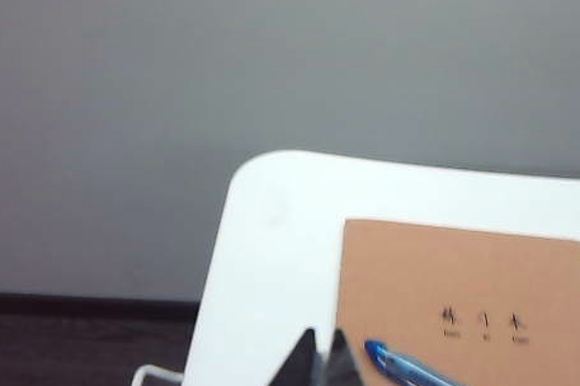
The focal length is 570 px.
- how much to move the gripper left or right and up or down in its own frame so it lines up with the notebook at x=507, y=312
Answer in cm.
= right 9.0, down 20.7
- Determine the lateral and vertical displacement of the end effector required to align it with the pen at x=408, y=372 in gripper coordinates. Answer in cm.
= right 2.5, down 19.8
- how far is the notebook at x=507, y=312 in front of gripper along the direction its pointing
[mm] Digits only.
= 200
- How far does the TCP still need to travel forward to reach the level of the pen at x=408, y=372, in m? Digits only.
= 0.148
